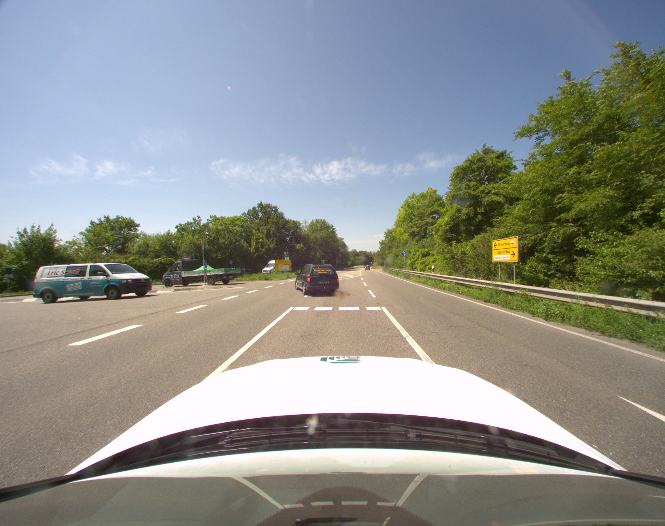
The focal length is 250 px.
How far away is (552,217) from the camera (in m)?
10.3

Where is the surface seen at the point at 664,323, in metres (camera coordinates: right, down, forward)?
(5.56, 1.03, 4.22)

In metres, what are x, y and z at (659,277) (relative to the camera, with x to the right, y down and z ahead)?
(7.51, 0.37, 5.79)

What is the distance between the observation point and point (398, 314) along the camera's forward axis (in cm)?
729

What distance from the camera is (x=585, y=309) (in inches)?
224

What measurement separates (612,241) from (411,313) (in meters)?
6.12

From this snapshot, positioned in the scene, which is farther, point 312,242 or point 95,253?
point 312,242

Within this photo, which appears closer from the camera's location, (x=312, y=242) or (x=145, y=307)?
(x=145, y=307)

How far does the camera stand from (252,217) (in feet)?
180

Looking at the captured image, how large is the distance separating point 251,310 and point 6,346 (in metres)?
4.92

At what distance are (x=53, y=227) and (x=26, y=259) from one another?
166 inches

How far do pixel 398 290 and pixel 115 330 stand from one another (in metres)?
11.3

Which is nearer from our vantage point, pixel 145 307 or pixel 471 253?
pixel 145 307

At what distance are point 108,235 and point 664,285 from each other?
49.9 meters

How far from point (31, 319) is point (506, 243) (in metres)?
17.3

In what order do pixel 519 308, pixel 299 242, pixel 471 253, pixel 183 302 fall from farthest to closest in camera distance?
pixel 299 242
pixel 471 253
pixel 183 302
pixel 519 308

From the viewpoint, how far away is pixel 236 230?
43968 millimetres

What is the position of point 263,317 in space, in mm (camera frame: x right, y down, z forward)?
(-2121, 1575, 7113)

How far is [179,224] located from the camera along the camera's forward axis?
140 ft

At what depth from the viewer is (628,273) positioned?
6.55 meters

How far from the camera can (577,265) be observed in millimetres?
8872

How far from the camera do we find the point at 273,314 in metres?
7.49

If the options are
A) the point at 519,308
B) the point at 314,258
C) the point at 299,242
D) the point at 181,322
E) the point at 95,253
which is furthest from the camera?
the point at 314,258
